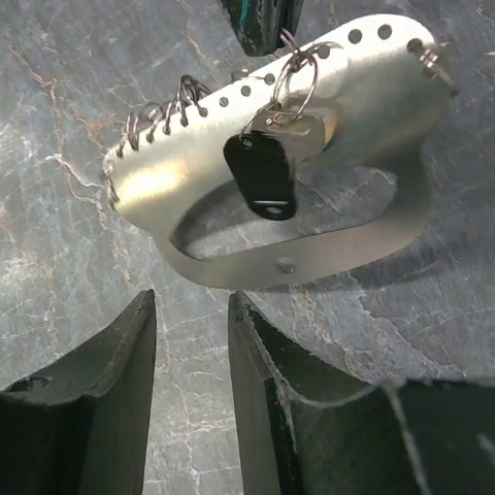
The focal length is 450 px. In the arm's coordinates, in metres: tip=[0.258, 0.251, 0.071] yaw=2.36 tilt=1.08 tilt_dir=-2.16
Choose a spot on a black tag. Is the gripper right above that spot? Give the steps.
Black tag: pixel (254, 152)
Where the gripper would land: (237, 304)
Gap right in the image: about 0.022 m
Gap up in the image: about 0.050 m
Image right, in the arm's axes = (cos(yaw), sin(yaw)) = (cos(2.36), sin(2.36)) = (-0.710, 0.704)
Image up, in the arm's axes = (-sin(yaw), cos(yaw)) = (-0.704, -0.710)
Move = gap right * image right + gap up * image up = 0.022 * (-0.710, 0.704) + 0.050 * (-0.704, -0.710) = (-0.051, -0.020) m
Target = tip + move = (0.258, 0.251) + (-0.051, -0.020) = (0.207, 0.231) m
Length of the move = sqrt((-0.051)^2 + (-0.020)^2) = 0.055 m
Lined up (within 0.02 m)? 0.055 >= 0.02, so no
